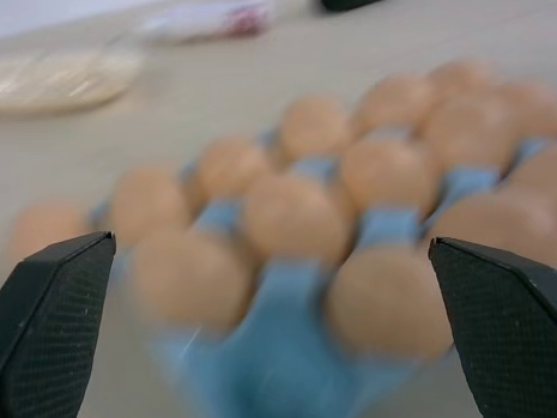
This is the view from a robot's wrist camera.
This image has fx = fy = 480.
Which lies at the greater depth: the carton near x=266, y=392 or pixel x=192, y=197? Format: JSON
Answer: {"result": "pixel x=192, y=197"}
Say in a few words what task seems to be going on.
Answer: Handling eggs with a gripper
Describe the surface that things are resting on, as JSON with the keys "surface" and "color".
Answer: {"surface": "plain, flat tabletop or counter", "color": "light grey-beige"}
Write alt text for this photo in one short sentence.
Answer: A blurry close-up of brown eggs in a blue tray, with dark gripper fingers at the lower edges.
